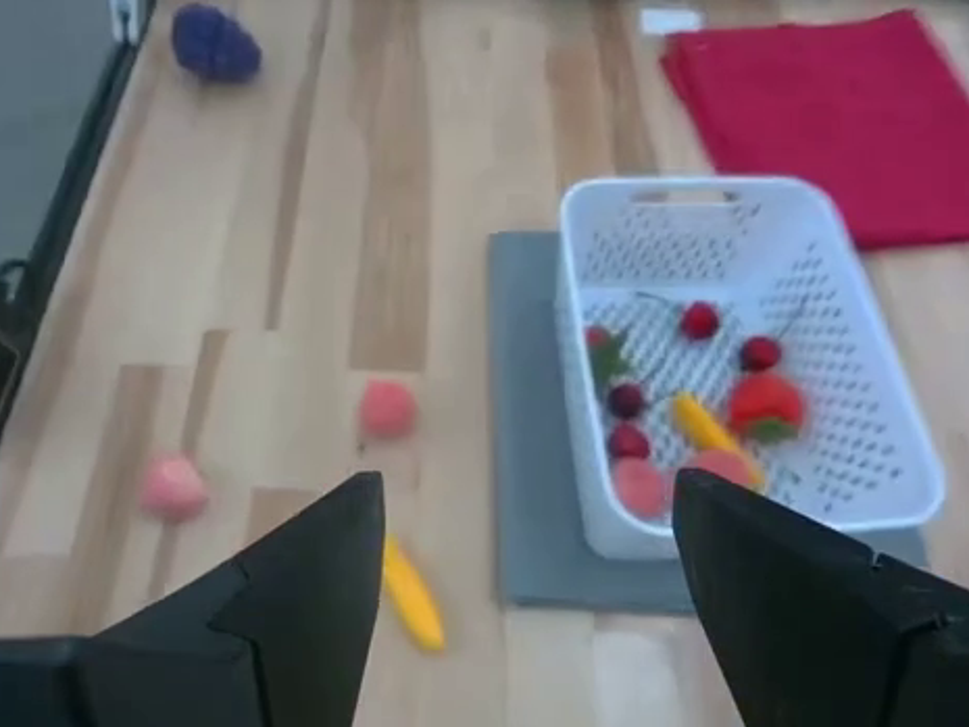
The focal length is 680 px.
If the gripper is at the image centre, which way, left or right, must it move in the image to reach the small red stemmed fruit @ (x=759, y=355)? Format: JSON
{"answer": "right"}
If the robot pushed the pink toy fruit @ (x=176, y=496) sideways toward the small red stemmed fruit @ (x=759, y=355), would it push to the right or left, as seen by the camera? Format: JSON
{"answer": "right"}
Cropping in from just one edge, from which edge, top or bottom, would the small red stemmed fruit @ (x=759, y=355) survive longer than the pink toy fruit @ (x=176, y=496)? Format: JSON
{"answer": "bottom"}
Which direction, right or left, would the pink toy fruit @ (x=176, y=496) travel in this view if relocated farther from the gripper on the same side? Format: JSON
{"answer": "left"}
